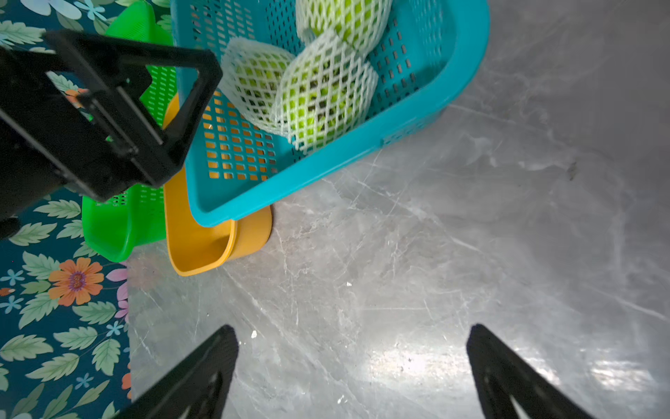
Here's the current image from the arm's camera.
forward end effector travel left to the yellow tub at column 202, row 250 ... 8.8 inches
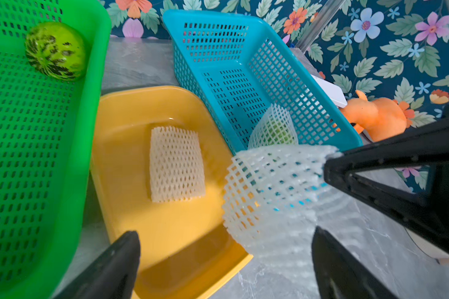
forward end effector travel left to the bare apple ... 8.6 inches
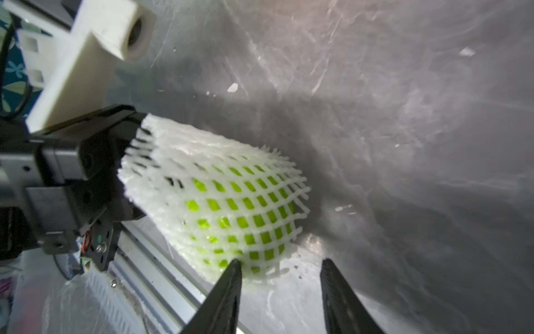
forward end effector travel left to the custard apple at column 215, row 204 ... 0.5 inches
